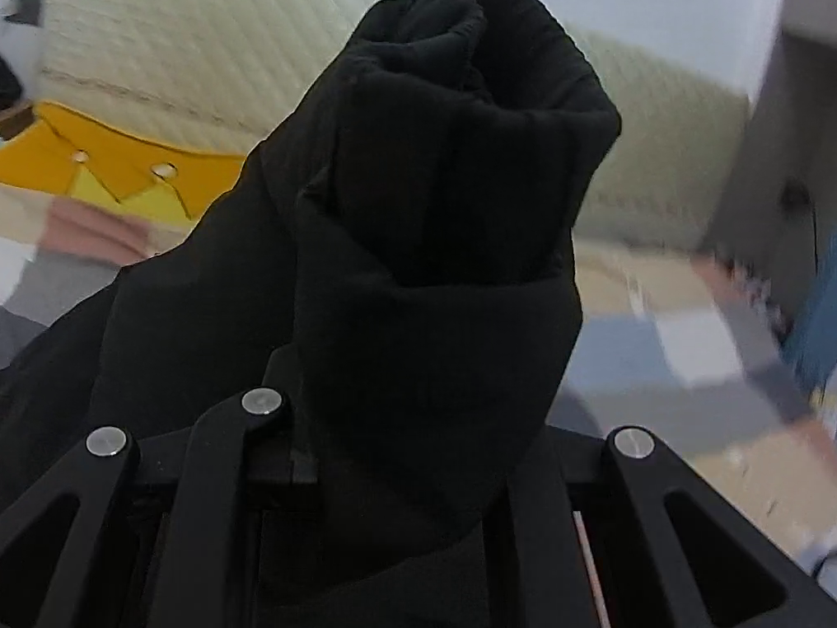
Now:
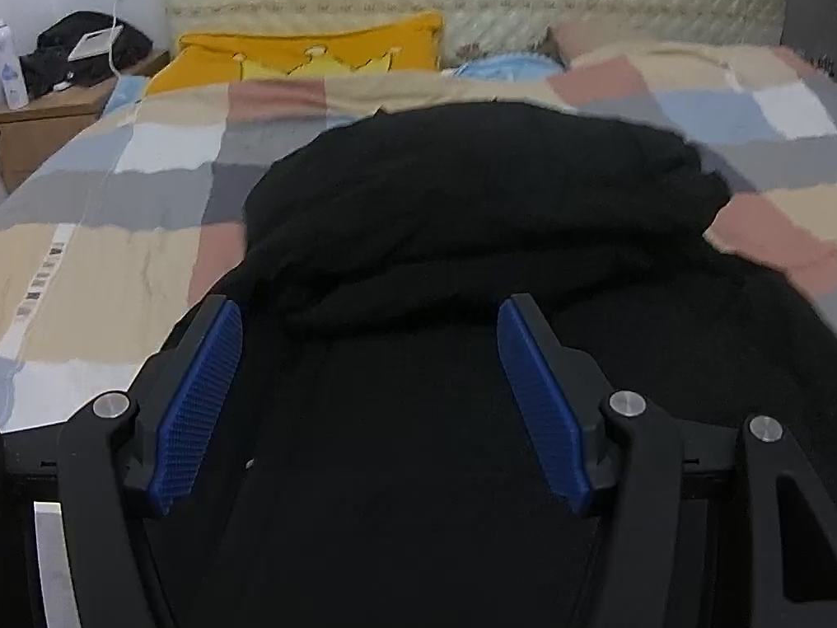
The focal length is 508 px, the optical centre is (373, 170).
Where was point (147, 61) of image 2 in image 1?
[9, 113]
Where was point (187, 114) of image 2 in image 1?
[4, 218]
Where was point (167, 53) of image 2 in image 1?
[30, 110]
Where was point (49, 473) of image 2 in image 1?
on the gripper
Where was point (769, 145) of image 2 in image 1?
[657, 394]
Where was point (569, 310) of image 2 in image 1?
out of view
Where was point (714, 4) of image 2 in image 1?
[640, 194]
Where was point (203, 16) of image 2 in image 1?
[68, 85]
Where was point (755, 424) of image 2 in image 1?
on the gripper
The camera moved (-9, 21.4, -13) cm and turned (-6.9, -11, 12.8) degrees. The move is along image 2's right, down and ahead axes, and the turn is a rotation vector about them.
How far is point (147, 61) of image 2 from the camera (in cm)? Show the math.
Same point in image 1: (9, 113)
Lens distortion: too large to triangulate
Depth ≈ 128.3 cm
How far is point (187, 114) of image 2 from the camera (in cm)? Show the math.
Same point in image 1: (4, 218)
Lens distortion: too large to triangulate
Depth ≈ 88.5 cm
